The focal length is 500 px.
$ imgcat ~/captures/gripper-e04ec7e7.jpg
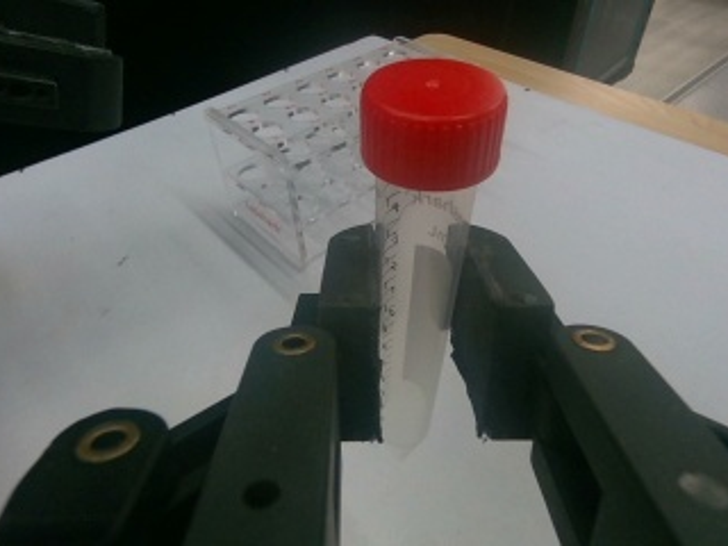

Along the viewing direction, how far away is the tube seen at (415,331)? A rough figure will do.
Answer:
92 mm
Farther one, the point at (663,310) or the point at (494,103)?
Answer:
The point at (663,310)
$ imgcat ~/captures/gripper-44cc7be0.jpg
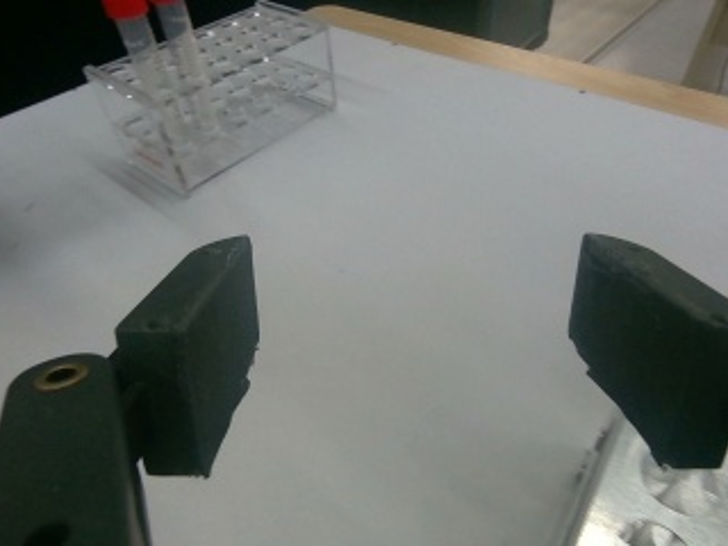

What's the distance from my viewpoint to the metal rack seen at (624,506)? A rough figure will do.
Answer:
122 mm
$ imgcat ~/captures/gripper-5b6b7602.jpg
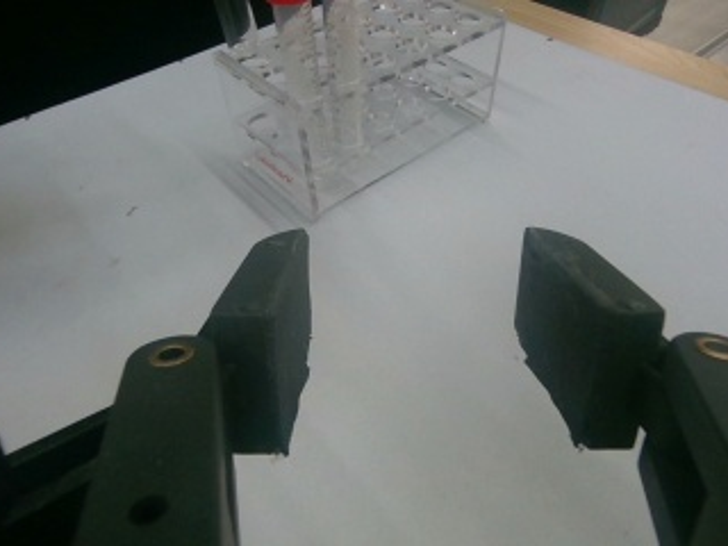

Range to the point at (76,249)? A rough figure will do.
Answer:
280 mm
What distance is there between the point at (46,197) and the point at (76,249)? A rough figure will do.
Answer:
58 mm
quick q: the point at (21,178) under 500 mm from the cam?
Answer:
Yes
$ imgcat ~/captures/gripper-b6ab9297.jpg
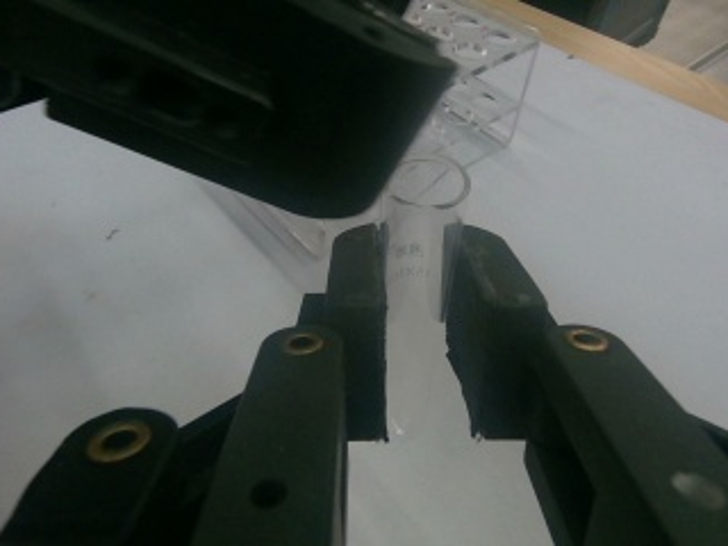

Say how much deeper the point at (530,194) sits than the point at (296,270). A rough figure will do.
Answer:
39 mm
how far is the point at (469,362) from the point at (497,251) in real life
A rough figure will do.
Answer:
21 mm
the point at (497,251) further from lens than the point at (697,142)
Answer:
No
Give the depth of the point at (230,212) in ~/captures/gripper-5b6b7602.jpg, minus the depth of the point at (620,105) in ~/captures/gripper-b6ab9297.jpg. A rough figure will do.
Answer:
-56 mm
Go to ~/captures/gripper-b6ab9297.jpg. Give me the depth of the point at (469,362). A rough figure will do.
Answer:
84 mm
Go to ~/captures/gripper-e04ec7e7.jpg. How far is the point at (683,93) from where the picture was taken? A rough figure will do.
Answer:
1871 mm
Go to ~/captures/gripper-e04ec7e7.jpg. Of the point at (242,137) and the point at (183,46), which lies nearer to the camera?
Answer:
The point at (242,137)
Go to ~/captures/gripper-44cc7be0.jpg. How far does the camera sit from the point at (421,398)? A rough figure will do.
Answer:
229 mm
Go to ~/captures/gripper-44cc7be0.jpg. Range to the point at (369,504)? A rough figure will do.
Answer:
198 mm
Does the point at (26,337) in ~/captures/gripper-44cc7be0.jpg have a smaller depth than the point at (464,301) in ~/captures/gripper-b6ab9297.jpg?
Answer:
No
